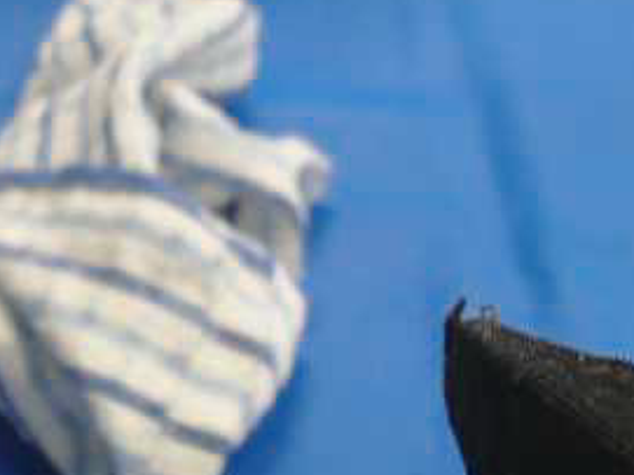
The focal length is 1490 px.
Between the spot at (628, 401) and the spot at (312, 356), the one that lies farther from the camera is the spot at (312, 356).
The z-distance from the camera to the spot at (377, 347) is 17.3 inches.
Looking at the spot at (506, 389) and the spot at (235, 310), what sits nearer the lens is the spot at (506, 389).
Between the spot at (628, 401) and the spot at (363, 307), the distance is 12.8 inches.
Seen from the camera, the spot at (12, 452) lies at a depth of 16.1 inches.
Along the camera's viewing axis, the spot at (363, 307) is 17.8 inches out.
